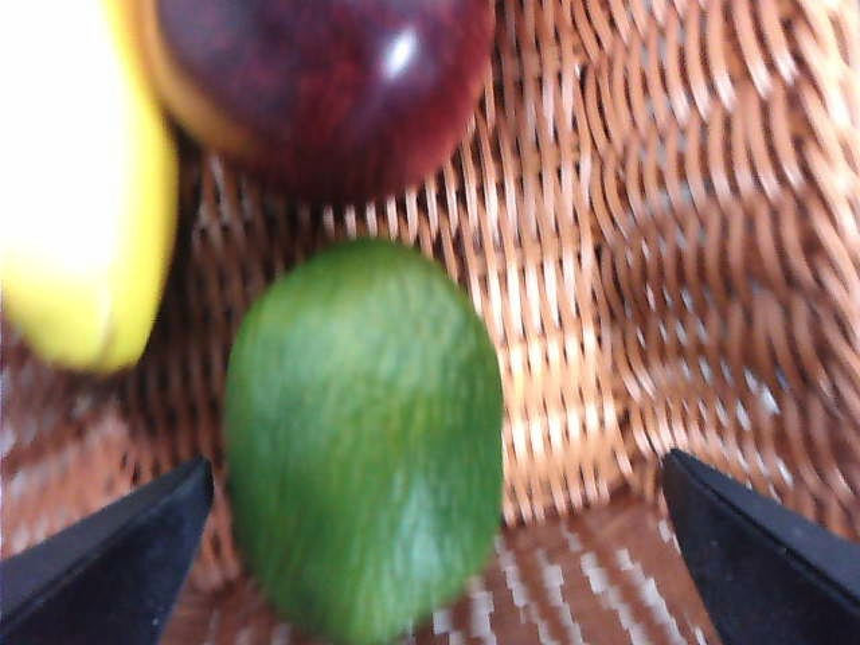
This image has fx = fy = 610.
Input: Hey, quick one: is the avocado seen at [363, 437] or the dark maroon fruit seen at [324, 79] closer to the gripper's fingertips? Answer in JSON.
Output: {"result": "avocado"}
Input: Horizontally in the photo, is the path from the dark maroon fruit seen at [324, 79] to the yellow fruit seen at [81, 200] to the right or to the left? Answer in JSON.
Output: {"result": "left"}
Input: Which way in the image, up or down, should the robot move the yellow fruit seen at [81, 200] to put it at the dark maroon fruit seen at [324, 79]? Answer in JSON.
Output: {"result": "up"}
